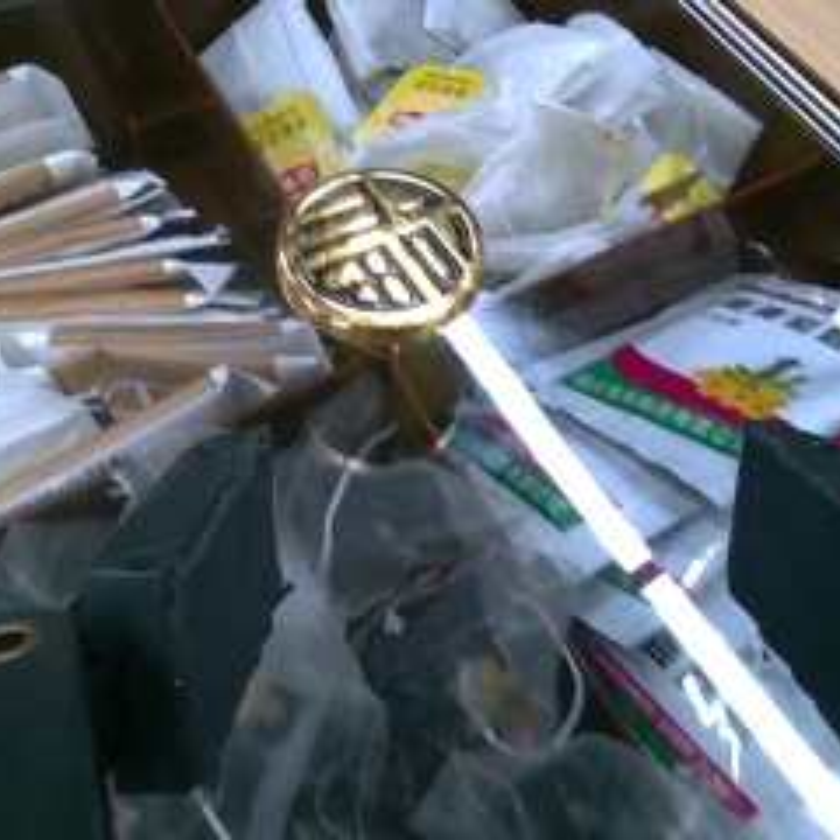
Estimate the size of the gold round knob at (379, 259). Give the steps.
Physical size ~ 3.2 cm
Endpoints: (278, 259), (481, 259)
Size in pixels = 481 - 278 = 203 px
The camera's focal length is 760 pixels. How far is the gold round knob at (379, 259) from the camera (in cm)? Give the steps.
Depth = focal length * physical size / size in pixels = 760 * 3.2 / 203 = 12.0 cm
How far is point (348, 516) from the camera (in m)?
0.127
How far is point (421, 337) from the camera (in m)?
0.116
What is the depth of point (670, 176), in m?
0.199
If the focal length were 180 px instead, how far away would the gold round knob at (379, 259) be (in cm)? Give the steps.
Depth = focal length * physical size / size in pixels = 180 * 3.2 / 203 = 2.8 cm
